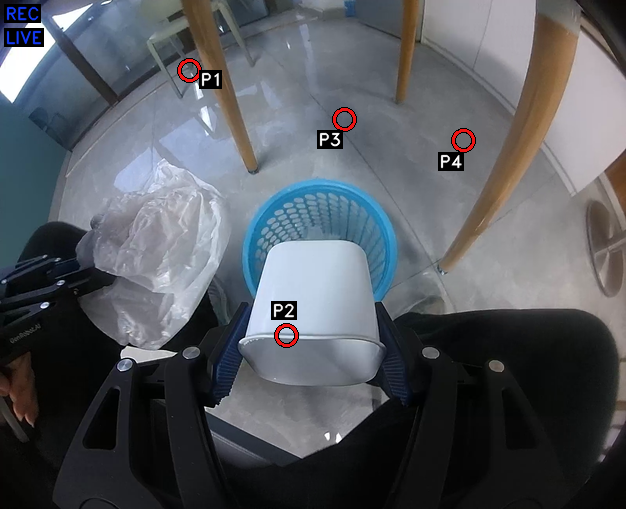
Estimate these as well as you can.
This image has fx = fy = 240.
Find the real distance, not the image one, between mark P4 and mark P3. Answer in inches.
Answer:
18.4in
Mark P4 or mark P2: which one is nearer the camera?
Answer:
mark P2
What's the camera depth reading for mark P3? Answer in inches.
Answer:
31.6in
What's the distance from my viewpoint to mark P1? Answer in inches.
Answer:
46.0in
